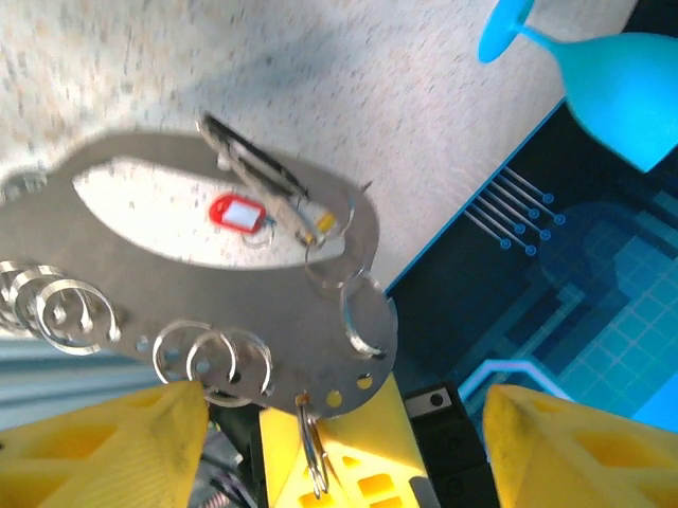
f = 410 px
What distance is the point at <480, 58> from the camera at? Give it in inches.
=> Approximately 14.4 in.
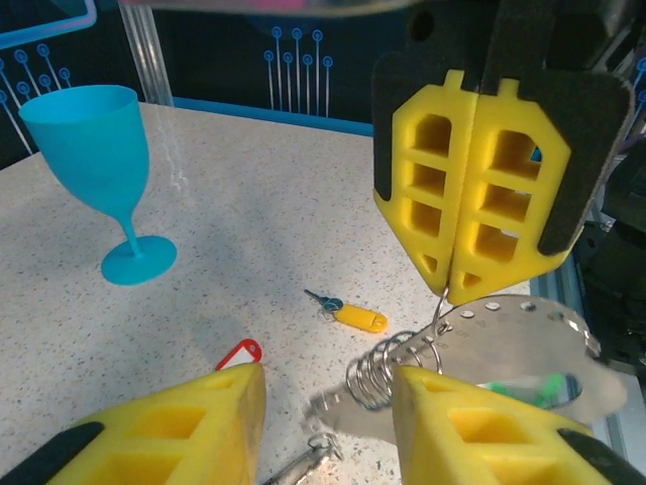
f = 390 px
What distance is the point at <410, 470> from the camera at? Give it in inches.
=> Approximately 3.2 in.
